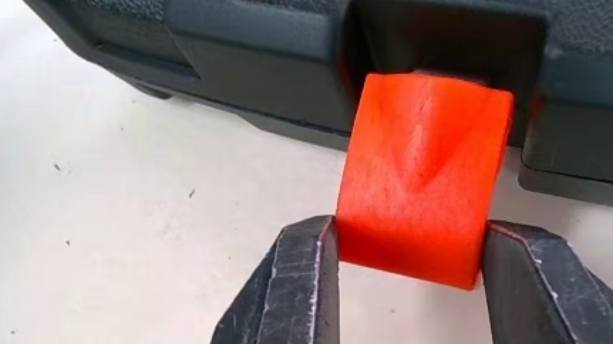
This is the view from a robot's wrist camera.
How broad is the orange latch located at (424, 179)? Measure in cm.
~3 centimetres
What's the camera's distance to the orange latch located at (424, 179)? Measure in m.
~0.10 metres
